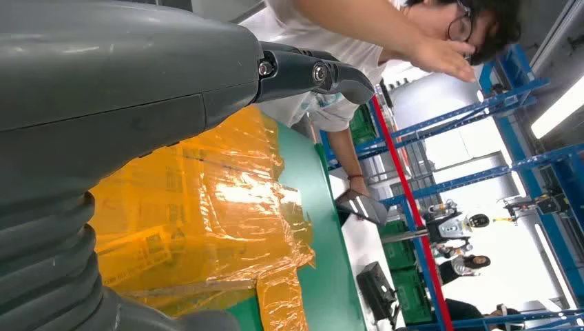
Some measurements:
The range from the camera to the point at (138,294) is 10.4 inches.
